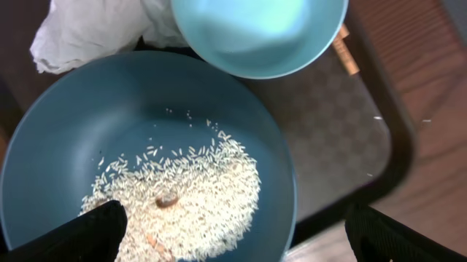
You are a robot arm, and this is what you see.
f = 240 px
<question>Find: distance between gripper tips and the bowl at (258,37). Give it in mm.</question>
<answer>160</answer>
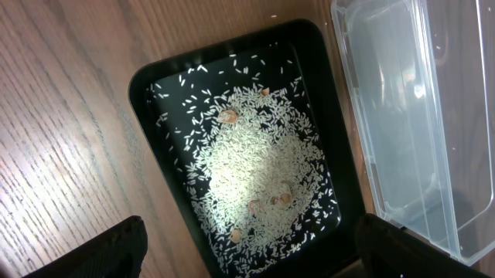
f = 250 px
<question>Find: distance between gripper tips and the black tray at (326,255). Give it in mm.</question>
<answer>274</answer>
